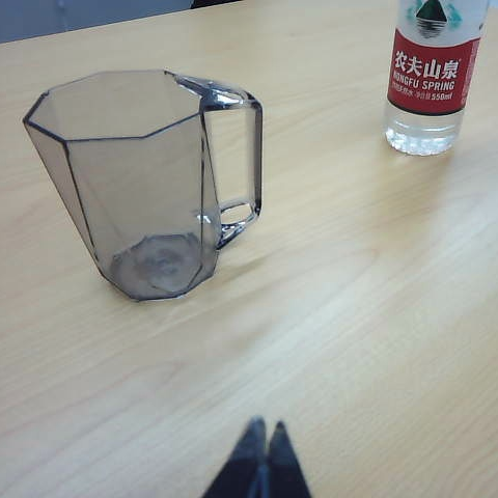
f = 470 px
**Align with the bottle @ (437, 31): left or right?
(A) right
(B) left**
A

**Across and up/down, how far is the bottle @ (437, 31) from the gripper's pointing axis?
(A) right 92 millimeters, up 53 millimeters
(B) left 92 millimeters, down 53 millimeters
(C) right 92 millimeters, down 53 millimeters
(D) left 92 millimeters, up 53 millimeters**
A

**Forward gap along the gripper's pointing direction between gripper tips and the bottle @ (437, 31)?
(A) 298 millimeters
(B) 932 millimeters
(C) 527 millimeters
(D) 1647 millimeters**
A

